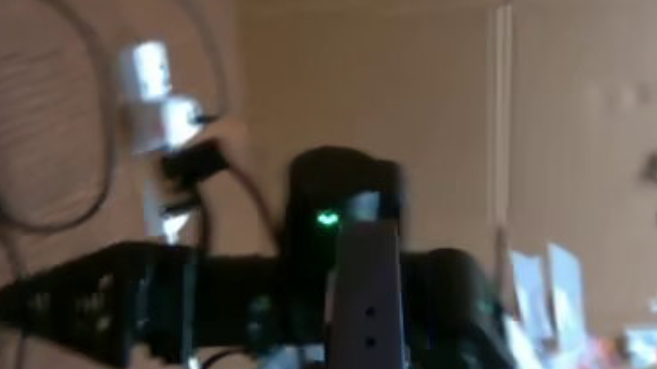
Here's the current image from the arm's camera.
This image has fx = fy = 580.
**Question:** Is it the case that the surface at (602, 197) lies farther from the camera than the surface at (63, 291)?
**Answer:** yes

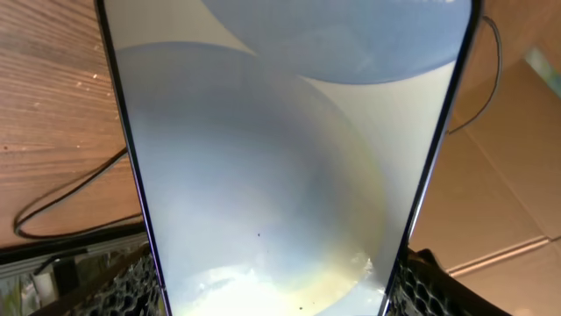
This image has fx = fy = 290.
**Question:** Is it the case that the surface at (82, 29) lies farther from the camera than the surface at (283, 32)?
**Answer:** yes

